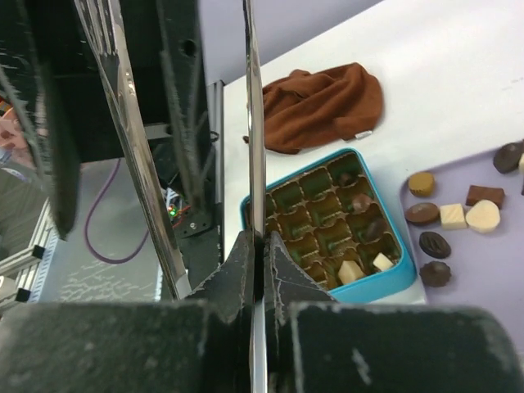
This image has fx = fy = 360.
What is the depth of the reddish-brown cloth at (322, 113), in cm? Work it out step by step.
Actual size ≈ 11.6 cm
Edges: (318, 73), (326, 143)
Size in the image = √((326 − 318)² + (143 − 73)²) = 70 px
Depth = focal length × actual size ÷ size in the image = 360 × 11.6 ÷ 70 = 59.7 cm
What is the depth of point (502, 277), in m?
0.351
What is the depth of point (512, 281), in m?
0.344
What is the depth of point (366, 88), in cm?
56.5
